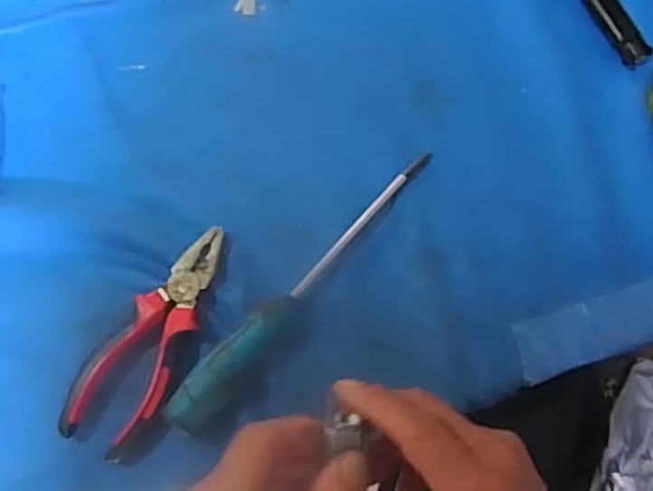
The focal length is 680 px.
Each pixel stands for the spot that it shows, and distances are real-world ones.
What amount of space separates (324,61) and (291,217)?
12.5 cm

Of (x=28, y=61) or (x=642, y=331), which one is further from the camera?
(x=28, y=61)

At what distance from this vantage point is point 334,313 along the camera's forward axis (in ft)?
1.483

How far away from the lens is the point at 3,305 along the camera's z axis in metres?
0.467

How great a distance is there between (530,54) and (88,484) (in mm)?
429

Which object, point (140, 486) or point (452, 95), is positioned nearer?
point (140, 486)

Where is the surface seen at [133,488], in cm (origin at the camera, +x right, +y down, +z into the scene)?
(-12.7, 15.9, 44.7)

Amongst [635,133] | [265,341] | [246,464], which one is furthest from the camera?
[635,133]

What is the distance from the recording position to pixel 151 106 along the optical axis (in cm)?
50.9

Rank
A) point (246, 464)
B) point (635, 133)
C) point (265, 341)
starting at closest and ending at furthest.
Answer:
point (246, 464) < point (265, 341) < point (635, 133)

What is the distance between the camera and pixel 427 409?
13.25 inches

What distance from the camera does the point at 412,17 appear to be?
51.5cm

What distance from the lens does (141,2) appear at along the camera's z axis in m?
0.532

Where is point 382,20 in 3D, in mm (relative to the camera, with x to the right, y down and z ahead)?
(42, -170, 517)

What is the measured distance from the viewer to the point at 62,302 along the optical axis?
46.5cm

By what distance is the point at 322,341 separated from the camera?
44.6cm

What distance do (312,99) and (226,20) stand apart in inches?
3.80

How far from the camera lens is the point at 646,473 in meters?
1.006

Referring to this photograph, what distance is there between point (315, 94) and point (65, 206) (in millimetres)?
197

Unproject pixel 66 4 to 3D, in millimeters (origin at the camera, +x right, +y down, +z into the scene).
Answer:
(-202, -186, 530)

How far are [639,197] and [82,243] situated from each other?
1.283 ft

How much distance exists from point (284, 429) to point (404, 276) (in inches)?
6.29

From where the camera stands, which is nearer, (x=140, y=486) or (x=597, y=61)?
(x=140, y=486)
